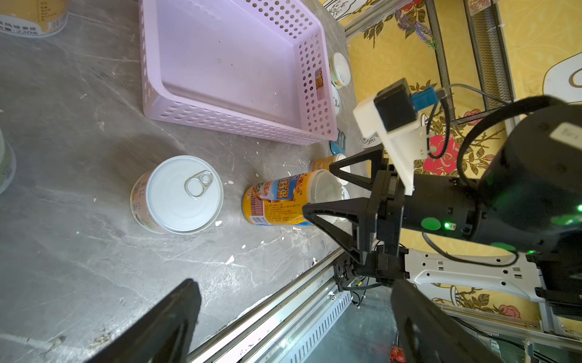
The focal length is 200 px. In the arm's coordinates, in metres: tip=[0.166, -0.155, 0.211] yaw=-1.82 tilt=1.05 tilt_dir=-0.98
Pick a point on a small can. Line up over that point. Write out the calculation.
Small can: pixel (273, 201)
Where the gripper would land: (152, 254)
Gap right in the image ~ 0.116 m
Gap up in the image ~ 0.060 m
Image right, in the arm's axes = (cos(yaw), sin(yaw)) = (cos(-1.82), sin(-1.82)) = (-0.247, -0.969)
Image up, in the arm's axes = (-sin(yaw), cos(yaw)) = (0.969, -0.247)
Move = gap right * image right + gap up * image up = 0.116 * (-0.247, -0.969) + 0.060 * (0.969, -0.247) = (0.029, -0.127) m
Goal = tip + move = (0.166, -0.155) + (0.029, -0.127) = (0.195, -0.282) m
Distance to move = sqrt(0.029**2 + (-0.127)**2) = 0.130 m
Lined up already (within 0.02 m)? 0.130 >= 0.02, so no
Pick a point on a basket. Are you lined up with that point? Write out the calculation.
Basket: pixel (235, 67)
Where the gripper would land: (152, 254)
Gap right in the image ~ 0.085 m
Gap up in the image ~ 0.282 m
Image right, in the arm's axes = (cos(yaw), sin(yaw)) = (cos(-1.82), sin(-1.82)) = (-0.247, -0.969)
Image up, in the arm's axes = (-sin(yaw), cos(yaw)) = (0.969, -0.247)
Move = gap right * image right + gap up * image up = 0.085 * (-0.247, -0.969) + 0.282 * (0.969, -0.247) = (0.252, -0.152) m
Goal = tip + move = (0.166, -0.155) + (0.252, -0.152) = (0.418, -0.307) m
Distance to move = sqrt(0.252**2 + (-0.152)**2) = 0.294 m
Lined up (within 0.02 m)? 0.294 >= 0.02, so no
